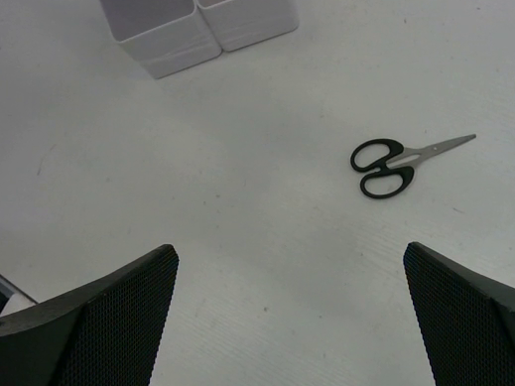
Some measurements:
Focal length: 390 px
lateral move to align with the scissors ... 10.1 cm to the right
distance from camera to the scissors ... 36.9 cm
